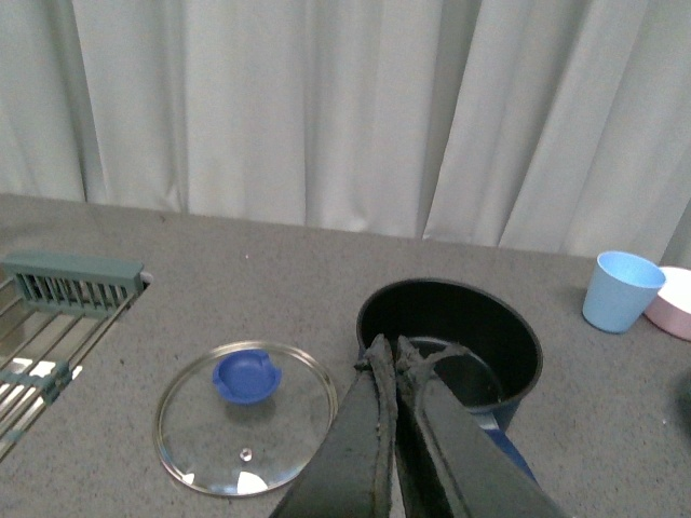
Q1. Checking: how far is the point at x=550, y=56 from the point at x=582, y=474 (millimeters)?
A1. 499 millimeters.

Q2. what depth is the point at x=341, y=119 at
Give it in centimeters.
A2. 63.1 centimeters.

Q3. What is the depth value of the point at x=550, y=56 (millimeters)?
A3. 562 millimeters.

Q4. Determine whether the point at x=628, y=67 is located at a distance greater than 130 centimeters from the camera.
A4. Nope.

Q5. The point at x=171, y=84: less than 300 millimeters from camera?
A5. Nope.

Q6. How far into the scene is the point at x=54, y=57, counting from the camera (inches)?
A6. 24.9 inches.

